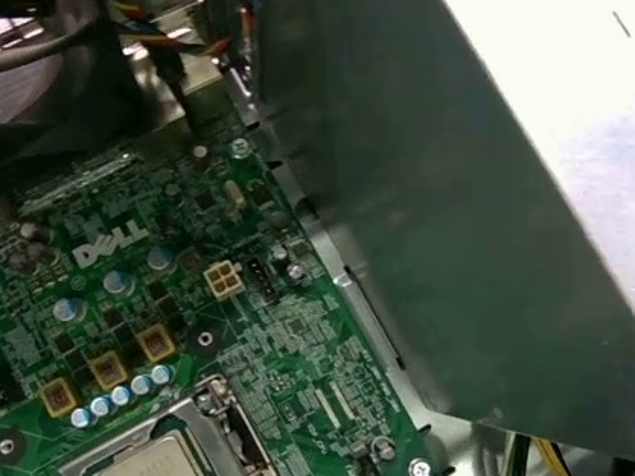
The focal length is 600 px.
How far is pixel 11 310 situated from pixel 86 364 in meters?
0.03

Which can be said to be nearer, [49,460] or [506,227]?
[506,227]

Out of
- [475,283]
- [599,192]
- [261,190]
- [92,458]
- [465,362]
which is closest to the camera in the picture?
[599,192]

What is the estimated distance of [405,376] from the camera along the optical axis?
220mm

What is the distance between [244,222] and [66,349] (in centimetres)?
7.6

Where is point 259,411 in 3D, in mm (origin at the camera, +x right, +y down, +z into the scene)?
(-20, 60, 205)

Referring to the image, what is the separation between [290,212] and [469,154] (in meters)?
0.13

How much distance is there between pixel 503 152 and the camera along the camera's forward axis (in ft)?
0.29

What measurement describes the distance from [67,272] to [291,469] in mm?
104

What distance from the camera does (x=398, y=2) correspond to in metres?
0.10

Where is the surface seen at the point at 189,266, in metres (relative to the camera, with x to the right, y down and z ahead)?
(-0.045, 0.010, 0.210)

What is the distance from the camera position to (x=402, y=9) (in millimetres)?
97

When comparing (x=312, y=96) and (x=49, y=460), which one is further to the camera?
(x=49, y=460)

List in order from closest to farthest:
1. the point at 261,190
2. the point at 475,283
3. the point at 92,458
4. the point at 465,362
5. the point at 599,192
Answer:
the point at 599,192 → the point at 475,283 → the point at 465,362 → the point at 92,458 → the point at 261,190

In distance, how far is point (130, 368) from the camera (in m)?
0.20

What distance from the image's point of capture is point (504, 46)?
3.29 inches

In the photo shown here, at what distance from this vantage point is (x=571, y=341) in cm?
9.5

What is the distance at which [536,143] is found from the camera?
81mm

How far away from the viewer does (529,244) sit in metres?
0.09

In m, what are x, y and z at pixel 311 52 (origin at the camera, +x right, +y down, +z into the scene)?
(-0.001, -0.044, 0.147)

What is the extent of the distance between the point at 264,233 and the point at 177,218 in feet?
0.10

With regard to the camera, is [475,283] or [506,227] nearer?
[506,227]
